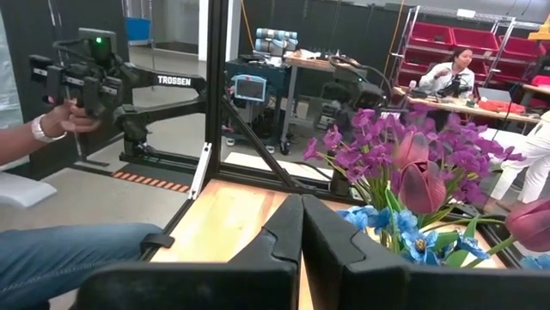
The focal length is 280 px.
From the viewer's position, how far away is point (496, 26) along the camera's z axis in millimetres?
3521

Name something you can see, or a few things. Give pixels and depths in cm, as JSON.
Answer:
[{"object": "table", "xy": [468, 106], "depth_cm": 277.8}]

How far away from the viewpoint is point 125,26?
8.749 feet

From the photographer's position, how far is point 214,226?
607mm

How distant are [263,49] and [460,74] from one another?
7.369 feet

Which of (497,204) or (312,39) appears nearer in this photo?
(497,204)

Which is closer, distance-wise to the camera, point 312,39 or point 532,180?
point 532,180

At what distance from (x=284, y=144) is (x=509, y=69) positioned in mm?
3177

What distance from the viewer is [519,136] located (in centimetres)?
231.4

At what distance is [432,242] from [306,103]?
3302mm

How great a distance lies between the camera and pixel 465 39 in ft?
11.716

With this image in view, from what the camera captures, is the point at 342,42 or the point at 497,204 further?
the point at 342,42

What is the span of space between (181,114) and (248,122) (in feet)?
7.266

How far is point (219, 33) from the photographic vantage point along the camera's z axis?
0.624 meters

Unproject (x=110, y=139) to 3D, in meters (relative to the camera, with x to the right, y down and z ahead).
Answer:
(-1.661, -0.175, 2.763)

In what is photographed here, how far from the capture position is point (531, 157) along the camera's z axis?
2095 millimetres

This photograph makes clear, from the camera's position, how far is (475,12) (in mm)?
3534

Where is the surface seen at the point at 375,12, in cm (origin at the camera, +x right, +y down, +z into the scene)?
(143.5, -207.0, 397.0)
